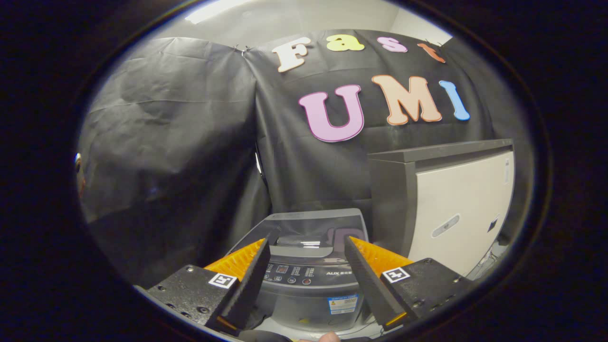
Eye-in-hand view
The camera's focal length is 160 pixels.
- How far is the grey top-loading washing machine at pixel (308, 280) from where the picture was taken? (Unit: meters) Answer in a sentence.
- In camera coordinates, the grey top-loading washing machine at pixel (308, 280) has a depth of 0.234 metres.
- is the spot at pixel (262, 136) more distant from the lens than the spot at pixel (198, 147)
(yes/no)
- Yes.
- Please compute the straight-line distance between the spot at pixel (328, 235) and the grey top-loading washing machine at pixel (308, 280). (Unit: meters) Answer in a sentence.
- The spot at pixel (328, 235) and the grey top-loading washing machine at pixel (308, 280) are 0.203 metres apart.
